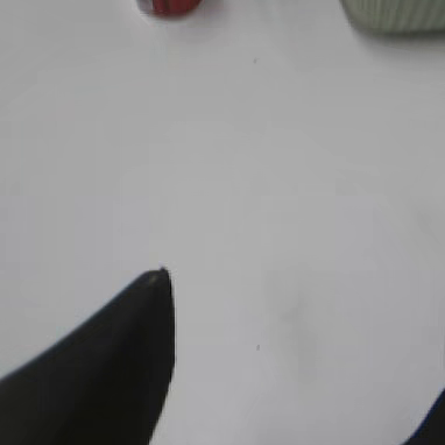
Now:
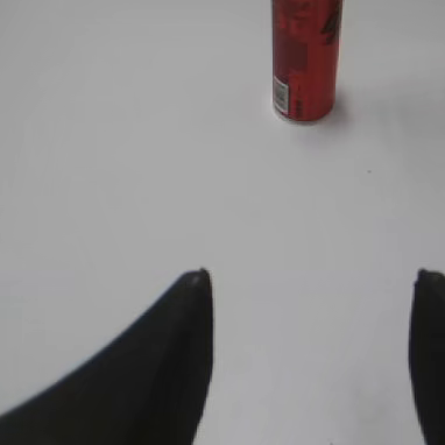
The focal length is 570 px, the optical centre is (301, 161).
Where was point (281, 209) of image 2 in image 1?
[169, 118]
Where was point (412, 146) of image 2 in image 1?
[297, 21]
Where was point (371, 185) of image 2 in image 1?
[260, 74]
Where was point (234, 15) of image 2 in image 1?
out of view
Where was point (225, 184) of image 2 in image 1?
[102, 103]
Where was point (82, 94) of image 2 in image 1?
out of view
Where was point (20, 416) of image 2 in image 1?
on the gripper
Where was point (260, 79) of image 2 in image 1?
out of view
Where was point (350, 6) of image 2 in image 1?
out of view
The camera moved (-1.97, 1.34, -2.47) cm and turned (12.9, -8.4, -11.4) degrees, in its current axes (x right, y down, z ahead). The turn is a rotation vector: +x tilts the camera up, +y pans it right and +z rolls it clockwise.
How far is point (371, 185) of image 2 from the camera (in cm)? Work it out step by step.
Same point in image 1: (260, 74)
Lens distortion: small
Corrected for the turn = (260, 74) rotated by (-12.9, 8.4, 11.4) degrees = (349, 204)
Shift in x = 349 − 371 = -22 px
Pixels from centre = 349 − 301 = 48 px
Depth = (focal length × move right − pixels from centre × move ahead) ÷ shift = (570 × (-1.97) − 48 × (-2.47)) ÷ (-22) = (-1122.9 − (-118.56)) ÷ (-22) = -1004.34 ÷ (-22) = 45.7 cm
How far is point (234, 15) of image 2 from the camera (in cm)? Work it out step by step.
Same point in image 1: out of view, so can't triangulate
Depth by eye ≈ 63.6 cm
